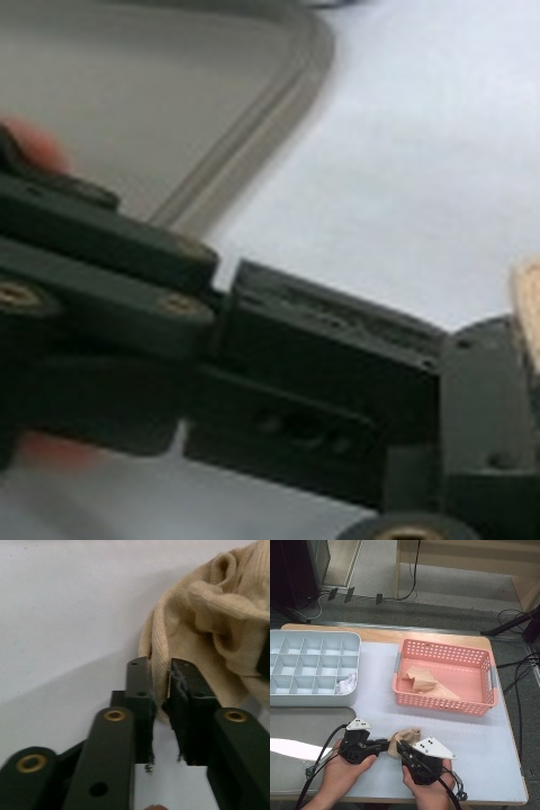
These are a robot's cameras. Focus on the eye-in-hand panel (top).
**Question:** Does the point at x=45, y=246 appear deeper in the image than the point at x=41, y=89? (yes/no)
**Answer:** no

**Question:** If you measured straight from the point at x=224, y=254 to the point at x=441, y=198 with a ruler, what would you get?
**Answer:** 51 millimeters

**Question:** Camera-to-point at x=106, y=224 range?
**Answer:** 149 millimeters

**Question:** Taking the point at x=41, y=311 as the reference, how far behind it is the point at x=224, y=254 in depth?
**Answer:** 106 millimeters

